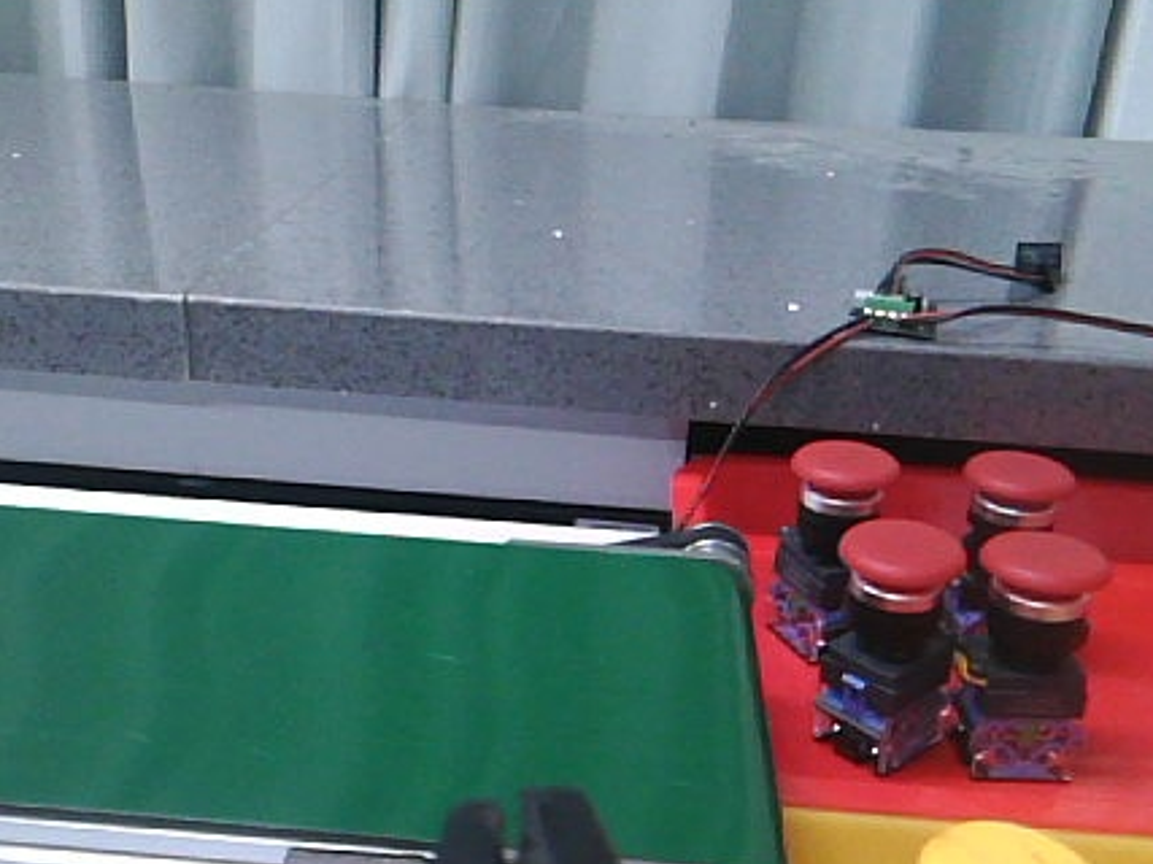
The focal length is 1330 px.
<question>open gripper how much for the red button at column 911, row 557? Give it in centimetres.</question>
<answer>Probably around 3.7 cm.</answer>
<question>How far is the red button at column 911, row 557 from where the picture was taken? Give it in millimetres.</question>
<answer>It's 407 mm away.</answer>
